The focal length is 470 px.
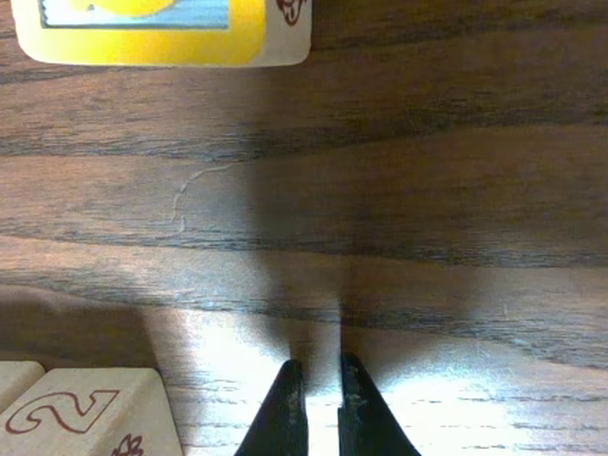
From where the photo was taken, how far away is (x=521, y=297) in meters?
0.09

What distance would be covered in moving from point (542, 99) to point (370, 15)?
0.101 feet

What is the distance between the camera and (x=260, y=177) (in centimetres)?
8.6

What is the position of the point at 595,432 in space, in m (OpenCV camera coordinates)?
(0.058, 0.040, 0.091)

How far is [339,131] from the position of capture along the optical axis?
81 millimetres

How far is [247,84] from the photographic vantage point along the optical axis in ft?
0.27

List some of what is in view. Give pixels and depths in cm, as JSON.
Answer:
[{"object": "yellow cube", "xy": [154, 13], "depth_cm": 5.1}]

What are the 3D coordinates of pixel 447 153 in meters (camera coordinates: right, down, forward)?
(0.024, -0.013, 0.079)

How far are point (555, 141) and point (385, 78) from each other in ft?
0.10

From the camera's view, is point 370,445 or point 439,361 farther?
point 439,361

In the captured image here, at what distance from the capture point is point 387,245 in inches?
3.39

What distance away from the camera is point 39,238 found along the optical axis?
99 mm

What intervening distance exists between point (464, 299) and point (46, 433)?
83mm

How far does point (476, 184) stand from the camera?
0.08 meters

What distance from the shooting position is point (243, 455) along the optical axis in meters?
0.06

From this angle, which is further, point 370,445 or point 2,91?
point 2,91

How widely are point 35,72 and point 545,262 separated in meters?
0.10
